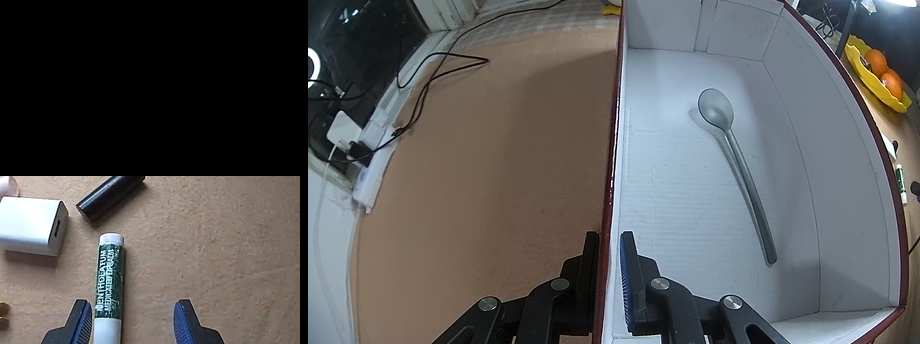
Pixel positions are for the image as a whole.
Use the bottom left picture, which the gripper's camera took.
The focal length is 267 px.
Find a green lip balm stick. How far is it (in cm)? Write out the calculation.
Position in the image: (109, 288)
Edges: (95, 291), (123, 293)
Apparent span = sqrt((123 - 95)^2 + (293 - 291)^2) = 28 px
Real span ≈ 1.6 cm
Depth = focal length * real span / apparent span = 267 * 1.6 / 28 = 15.3 cm
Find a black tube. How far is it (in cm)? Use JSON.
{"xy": [111, 191], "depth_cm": 17.7}
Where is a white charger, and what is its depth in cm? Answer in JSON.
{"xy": [29, 226], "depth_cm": 16.1}
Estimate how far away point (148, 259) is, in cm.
17.0
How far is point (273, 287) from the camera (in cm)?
15.4
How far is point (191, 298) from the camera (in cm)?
15.8
